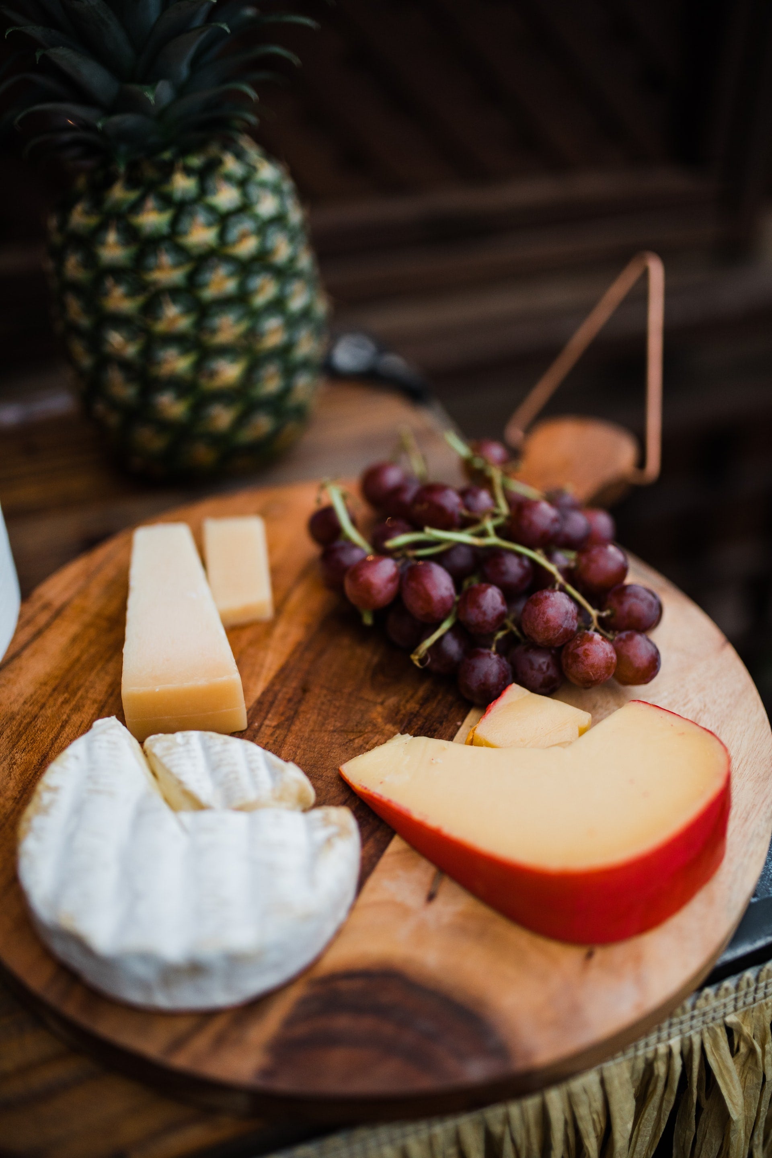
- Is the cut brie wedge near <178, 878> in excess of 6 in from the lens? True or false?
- True.
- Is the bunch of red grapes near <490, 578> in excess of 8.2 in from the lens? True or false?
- True.
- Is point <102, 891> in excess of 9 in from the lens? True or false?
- True.
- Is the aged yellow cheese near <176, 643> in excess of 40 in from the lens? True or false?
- False.
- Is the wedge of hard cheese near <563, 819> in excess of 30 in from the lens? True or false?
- False.
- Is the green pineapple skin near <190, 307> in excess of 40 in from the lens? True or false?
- False.
